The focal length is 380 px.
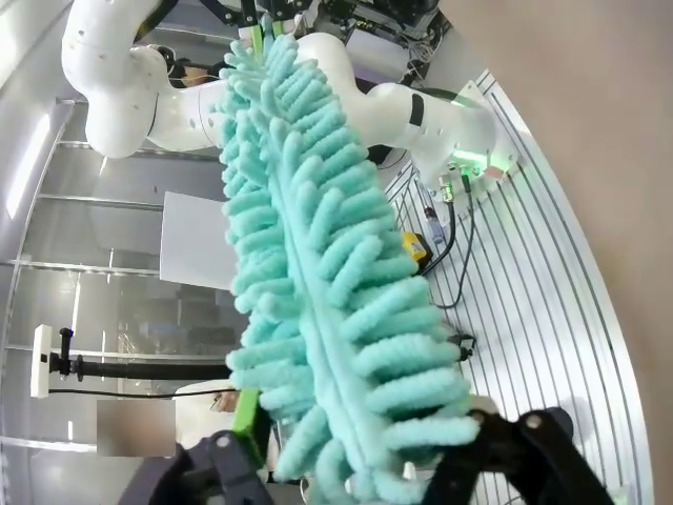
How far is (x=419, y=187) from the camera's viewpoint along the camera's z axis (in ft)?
2.884

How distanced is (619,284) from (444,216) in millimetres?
486

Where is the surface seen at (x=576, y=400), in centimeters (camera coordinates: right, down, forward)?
(37.8, 22.1, 48.4)

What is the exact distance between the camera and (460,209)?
74.4 cm

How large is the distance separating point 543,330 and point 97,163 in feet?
11.197

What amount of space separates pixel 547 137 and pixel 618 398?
15.22 inches

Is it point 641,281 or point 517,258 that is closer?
point 641,281

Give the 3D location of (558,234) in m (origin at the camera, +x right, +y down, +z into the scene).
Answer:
(0.365, -0.043, 0.548)

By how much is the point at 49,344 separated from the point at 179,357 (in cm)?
226.3

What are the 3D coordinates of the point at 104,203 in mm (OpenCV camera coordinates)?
(-1913, -468, 2681)

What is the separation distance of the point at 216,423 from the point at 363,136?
123.2 centimetres

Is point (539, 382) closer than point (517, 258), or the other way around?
point (539, 382)

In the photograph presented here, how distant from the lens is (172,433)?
1.221 metres

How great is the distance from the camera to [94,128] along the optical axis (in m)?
0.463

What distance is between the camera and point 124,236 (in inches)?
104.17

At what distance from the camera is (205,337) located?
2524 millimetres

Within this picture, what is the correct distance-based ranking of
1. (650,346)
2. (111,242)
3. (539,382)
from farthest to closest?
(111,242) > (539,382) > (650,346)

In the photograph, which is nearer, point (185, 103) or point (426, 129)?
point (185, 103)

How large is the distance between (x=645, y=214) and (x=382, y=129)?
0.411 metres

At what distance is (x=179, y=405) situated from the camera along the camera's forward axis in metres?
1.310

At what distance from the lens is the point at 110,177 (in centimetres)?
277.6

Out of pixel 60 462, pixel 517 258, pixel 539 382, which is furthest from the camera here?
pixel 60 462

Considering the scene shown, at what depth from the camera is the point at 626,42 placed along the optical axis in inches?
11.57
